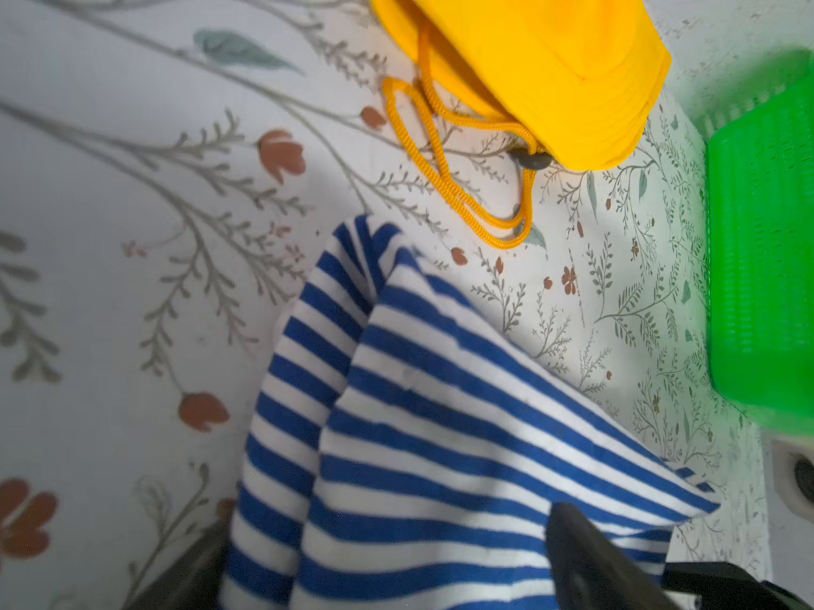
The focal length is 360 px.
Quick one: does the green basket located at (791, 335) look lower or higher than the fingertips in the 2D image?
Higher.
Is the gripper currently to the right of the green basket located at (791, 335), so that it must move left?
Nope.
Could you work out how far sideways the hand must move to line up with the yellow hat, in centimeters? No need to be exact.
Right: 7 centimetres.
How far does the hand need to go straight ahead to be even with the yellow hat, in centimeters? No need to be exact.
About 14 centimetres.
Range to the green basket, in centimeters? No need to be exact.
About 31 centimetres.
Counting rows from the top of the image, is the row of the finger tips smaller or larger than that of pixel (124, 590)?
Smaller.
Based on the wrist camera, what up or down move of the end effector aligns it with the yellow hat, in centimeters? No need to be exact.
Up: 11 centimetres.
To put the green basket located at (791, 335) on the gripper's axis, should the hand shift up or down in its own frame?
Down.
